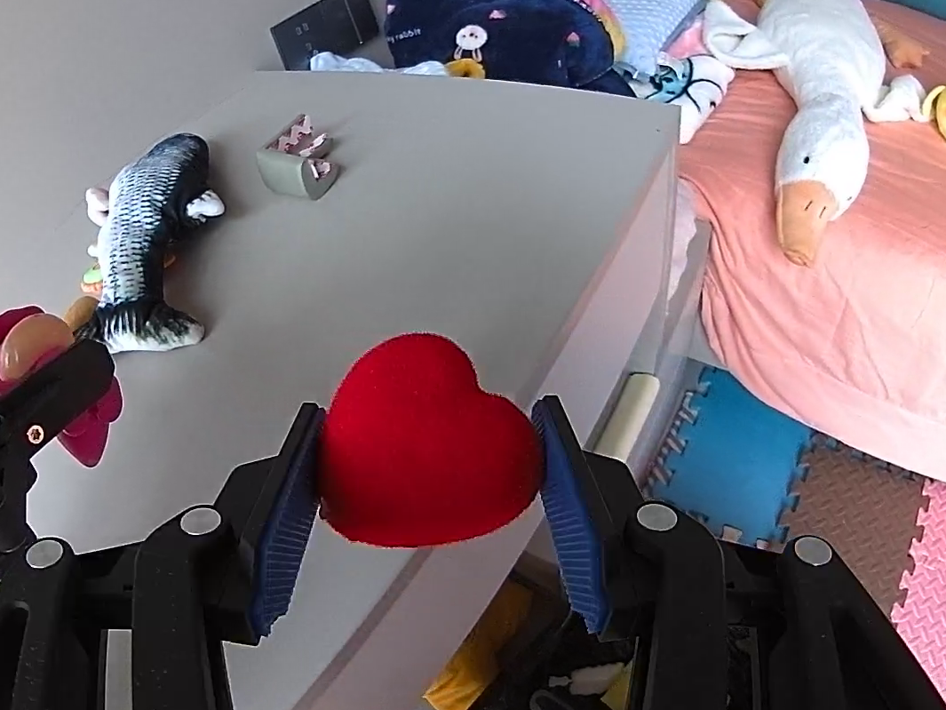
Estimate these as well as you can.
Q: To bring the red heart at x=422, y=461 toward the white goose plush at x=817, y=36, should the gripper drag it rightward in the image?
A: yes
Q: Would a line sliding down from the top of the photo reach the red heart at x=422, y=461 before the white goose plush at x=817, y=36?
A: no
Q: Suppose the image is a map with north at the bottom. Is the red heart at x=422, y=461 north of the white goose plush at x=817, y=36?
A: yes
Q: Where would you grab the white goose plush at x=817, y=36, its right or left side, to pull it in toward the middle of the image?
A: left
